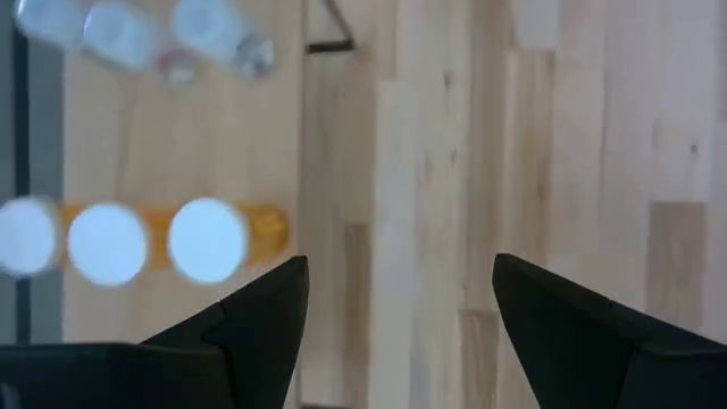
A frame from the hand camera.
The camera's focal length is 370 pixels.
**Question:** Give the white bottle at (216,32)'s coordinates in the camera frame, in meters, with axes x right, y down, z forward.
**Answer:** (-0.083, -0.097, 0.201)

